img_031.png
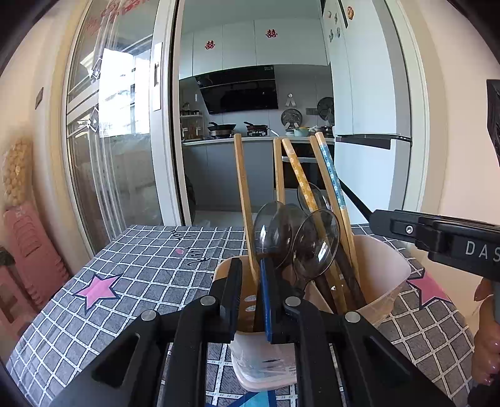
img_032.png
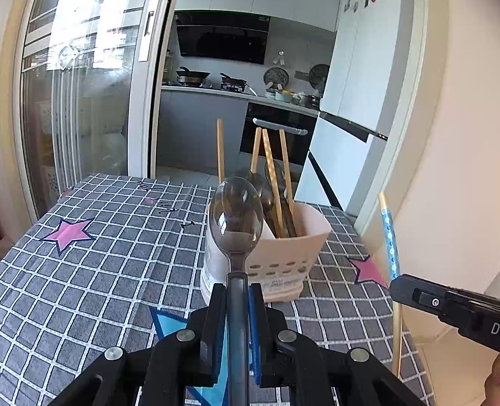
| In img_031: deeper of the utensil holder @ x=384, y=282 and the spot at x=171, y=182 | the spot at x=171, y=182 |
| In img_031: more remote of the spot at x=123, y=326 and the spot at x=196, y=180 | the spot at x=196, y=180 |
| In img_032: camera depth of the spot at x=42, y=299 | 21.8 cm |
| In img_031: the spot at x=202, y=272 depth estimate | 33.1 cm |
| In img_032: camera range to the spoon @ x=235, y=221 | 12.9 cm |
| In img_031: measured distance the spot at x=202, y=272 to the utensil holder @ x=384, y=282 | 28.8 cm |
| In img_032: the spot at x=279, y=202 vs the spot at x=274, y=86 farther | the spot at x=274, y=86 |
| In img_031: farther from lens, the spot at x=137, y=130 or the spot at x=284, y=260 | the spot at x=137, y=130 |
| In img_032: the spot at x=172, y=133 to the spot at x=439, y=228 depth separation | 159.7 cm |
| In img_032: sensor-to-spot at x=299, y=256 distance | 28.7 cm |
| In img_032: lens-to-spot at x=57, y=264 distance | 28.4 cm |
